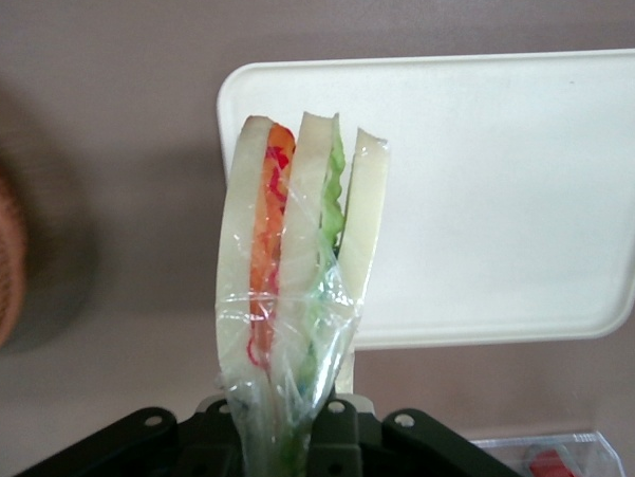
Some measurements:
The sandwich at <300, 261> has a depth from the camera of 11.9 centimeters.
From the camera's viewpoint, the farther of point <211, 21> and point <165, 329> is point <165, 329>.
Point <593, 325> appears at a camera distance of 41.0 centimeters.
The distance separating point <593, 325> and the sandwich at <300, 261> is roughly 41.7 centimeters.
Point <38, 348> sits 41.8 centimeters from the camera.
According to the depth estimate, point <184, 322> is 40.8 centimeters from the camera.
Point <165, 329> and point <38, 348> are 13.3 centimeters apart.
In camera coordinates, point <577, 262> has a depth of 38.2 centimeters.
